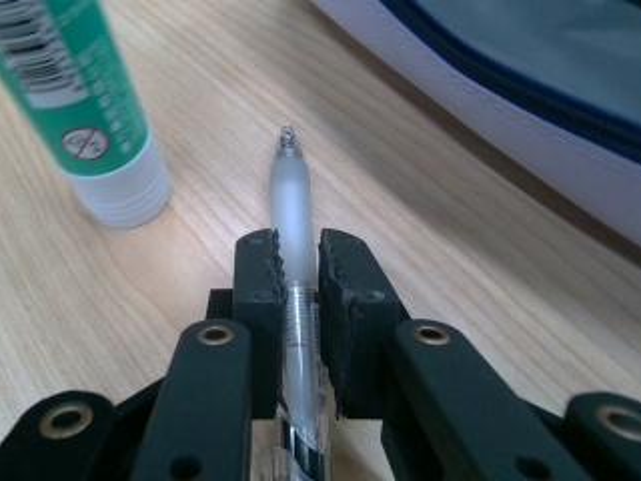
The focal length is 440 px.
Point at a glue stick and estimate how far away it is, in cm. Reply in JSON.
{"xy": [73, 111], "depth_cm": 8.8}
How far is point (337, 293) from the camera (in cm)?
8.0
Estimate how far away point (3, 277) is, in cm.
12.3
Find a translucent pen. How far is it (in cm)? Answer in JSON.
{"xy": [293, 215], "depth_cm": 9.9}
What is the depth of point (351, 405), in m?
0.08
